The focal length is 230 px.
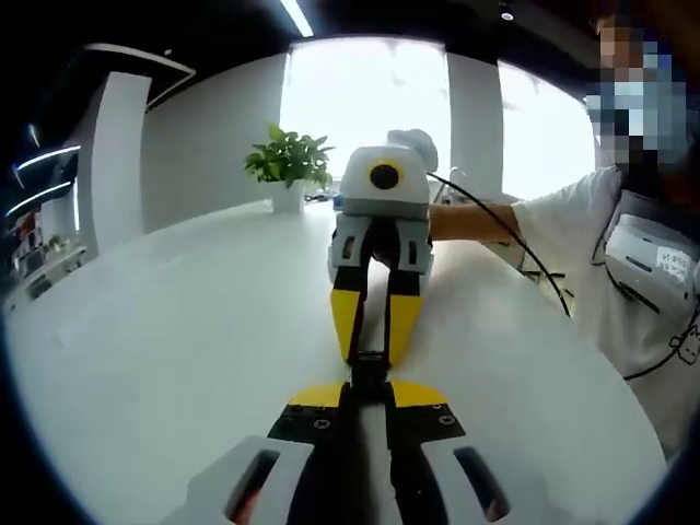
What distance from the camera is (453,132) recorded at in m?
1.971

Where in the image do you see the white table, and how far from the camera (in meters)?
(164, 328), 0.161 meters

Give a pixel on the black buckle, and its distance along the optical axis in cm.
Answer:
(369, 366), 13.7 cm

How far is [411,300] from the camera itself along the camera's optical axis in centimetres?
16.3

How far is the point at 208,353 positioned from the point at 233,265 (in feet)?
0.666

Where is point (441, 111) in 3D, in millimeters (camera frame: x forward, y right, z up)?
(1915, 866, 1752)

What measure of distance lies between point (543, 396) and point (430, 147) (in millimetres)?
224

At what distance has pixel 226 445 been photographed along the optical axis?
3.20 inches

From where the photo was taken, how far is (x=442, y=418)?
0.071 m

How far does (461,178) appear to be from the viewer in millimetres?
2154

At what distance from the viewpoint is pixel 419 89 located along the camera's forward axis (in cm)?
183.3

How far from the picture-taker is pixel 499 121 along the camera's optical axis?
183.8 cm

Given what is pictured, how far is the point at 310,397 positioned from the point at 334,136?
2.528m

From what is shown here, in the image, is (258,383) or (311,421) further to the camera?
(258,383)

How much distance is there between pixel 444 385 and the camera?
130 mm

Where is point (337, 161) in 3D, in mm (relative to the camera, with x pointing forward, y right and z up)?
(2212, -235, 1188)

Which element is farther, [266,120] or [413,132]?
[266,120]

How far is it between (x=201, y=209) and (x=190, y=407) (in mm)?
2955

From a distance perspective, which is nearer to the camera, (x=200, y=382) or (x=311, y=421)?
(x=311, y=421)
